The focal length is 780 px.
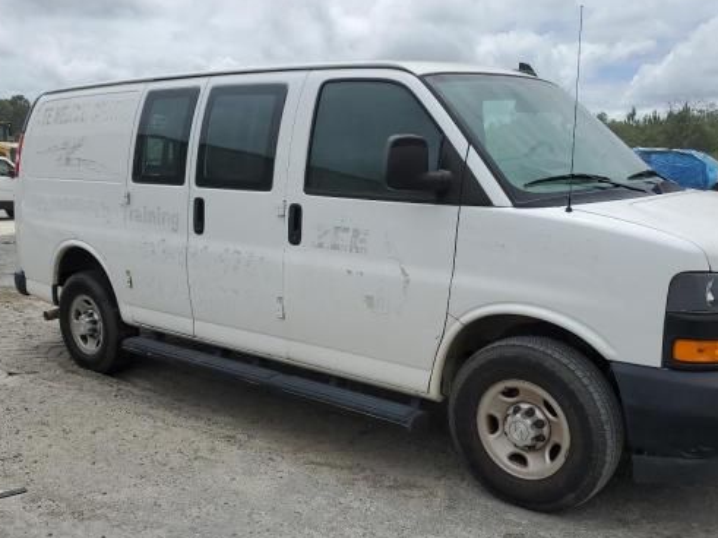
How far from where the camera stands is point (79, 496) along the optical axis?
3.87 meters

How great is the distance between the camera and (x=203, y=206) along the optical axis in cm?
475

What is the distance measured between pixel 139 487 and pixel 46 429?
45.3 inches

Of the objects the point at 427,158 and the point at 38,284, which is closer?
the point at 427,158

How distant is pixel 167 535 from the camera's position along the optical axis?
3470 mm

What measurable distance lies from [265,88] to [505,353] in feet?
6.90

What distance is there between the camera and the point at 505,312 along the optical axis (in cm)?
355

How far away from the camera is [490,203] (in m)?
3.60

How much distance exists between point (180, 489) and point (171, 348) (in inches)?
57.3

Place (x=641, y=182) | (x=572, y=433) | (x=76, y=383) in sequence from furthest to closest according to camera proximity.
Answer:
(x=76, y=383), (x=641, y=182), (x=572, y=433)

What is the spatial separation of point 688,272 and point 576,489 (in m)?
1.07

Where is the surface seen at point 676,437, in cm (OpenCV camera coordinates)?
(130, 69, 317)

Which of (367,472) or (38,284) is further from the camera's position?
(38,284)

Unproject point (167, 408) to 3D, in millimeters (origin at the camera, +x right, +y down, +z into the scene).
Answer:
(-1262, 921, 5179)

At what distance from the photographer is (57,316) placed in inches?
244

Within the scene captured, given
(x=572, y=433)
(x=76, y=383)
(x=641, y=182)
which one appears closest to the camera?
(x=572, y=433)

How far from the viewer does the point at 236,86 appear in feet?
15.4

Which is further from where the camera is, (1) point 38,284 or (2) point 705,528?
(1) point 38,284

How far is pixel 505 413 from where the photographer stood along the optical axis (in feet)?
12.0

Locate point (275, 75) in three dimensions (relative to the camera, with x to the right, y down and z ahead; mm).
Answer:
(-475, -1107, 4524)

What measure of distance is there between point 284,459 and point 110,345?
202 centimetres

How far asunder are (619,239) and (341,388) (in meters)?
1.77

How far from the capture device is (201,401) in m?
5.34
